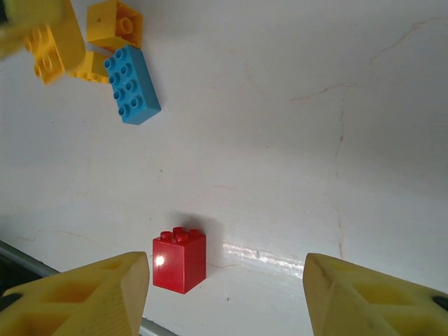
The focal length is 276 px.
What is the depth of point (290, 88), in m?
0.196
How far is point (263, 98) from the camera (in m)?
0.206
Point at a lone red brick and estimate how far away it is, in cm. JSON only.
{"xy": [180, 261], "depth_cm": 20.8}
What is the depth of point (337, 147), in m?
0.183
